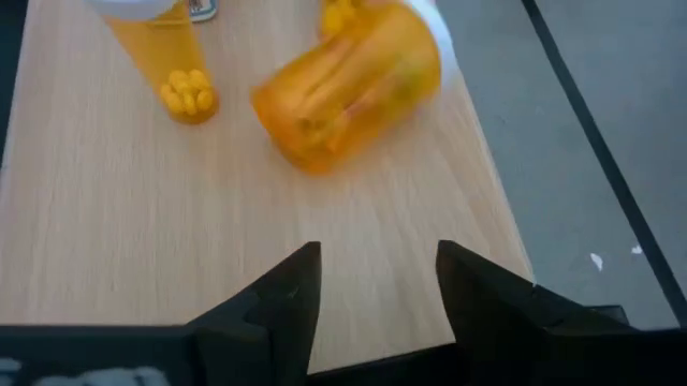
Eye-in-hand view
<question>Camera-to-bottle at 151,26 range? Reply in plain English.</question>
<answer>I'd say 9.8 centimetres.</answer>
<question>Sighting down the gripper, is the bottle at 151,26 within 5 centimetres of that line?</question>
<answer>no</answer>
